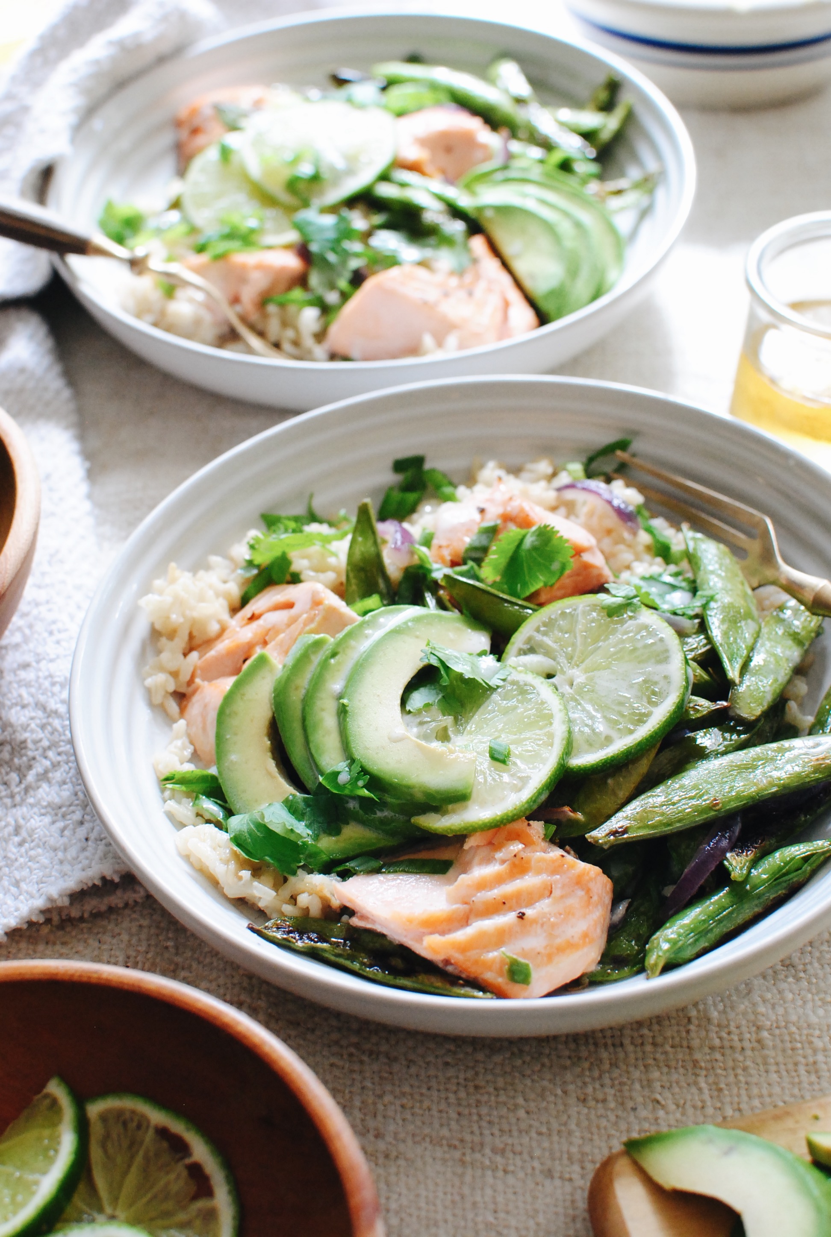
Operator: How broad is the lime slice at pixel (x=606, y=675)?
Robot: The true width of the lime slice at pixel (x=606, y=675) is 4.8 centimetres.
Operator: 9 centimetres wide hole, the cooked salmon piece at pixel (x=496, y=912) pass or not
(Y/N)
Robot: Y
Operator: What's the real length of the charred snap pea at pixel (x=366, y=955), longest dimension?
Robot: From one end to the other, the charred snap pea at pixel (x=366, y=955) is roughly 6.4 centimetres.
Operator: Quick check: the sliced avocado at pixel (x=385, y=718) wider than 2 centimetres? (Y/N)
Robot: Y
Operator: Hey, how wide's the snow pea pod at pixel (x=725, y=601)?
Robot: From the image, the width of the snow pea pod at pixel (x=725, y=601) is estimated at 1.5 centimetres.
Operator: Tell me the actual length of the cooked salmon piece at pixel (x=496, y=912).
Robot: The length of the cooked salmon piece at pixel (x=496, y=912) is about 6.7 centimetres.
